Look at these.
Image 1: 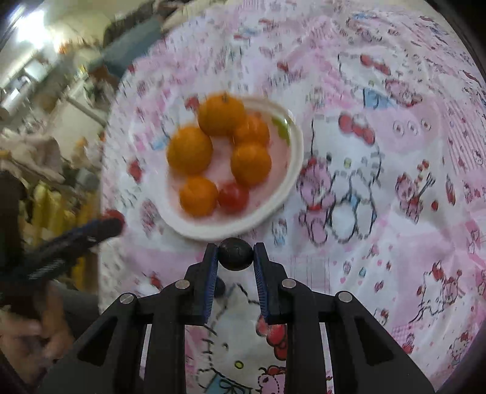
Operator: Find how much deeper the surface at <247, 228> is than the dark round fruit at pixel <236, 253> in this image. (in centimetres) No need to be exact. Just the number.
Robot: 5
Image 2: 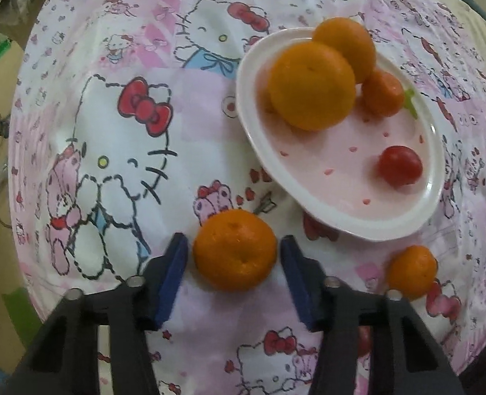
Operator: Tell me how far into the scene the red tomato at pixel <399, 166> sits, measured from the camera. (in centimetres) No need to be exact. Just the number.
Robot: 13
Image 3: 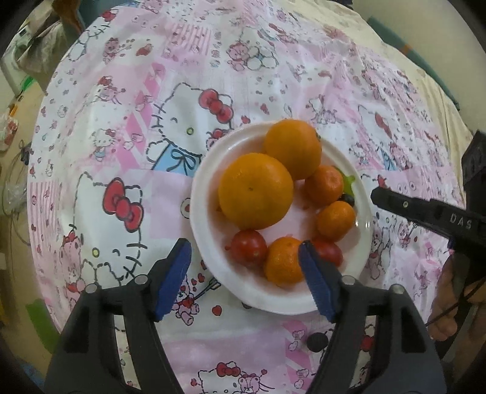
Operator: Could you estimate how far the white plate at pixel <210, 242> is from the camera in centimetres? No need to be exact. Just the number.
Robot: 14
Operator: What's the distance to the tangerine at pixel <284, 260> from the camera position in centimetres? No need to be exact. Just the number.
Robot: 14
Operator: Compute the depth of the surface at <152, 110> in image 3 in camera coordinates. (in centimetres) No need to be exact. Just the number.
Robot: 18
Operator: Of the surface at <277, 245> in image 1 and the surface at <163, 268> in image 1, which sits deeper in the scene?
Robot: surface at <163, 268> in image 1
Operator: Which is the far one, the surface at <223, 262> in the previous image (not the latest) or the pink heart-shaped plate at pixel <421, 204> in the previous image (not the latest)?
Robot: pink heart-shaped plate at pixel <421, 204> in the previous image (not the latest)
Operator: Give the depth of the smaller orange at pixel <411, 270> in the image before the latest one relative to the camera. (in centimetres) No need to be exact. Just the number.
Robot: 12
